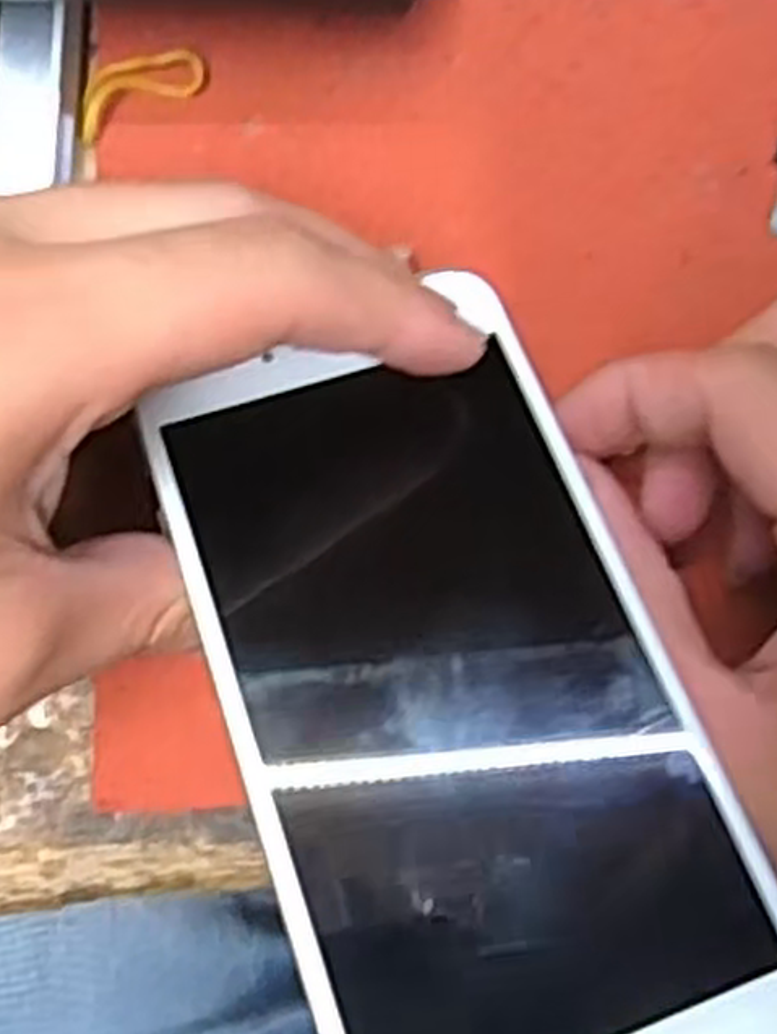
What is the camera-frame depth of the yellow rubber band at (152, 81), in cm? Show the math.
Opposite edges: (80, 123), (206, 62)
Actual size across the view: about 2.9 cm
Size in pixels = sqrt((206 - 80)^2 + (123 - 62)^2) = 140 px
Focal length: about 1170 px
Distance = focal length * actual size / size in pixels = 1170 * 2.9 / 140 = 24.2 cm
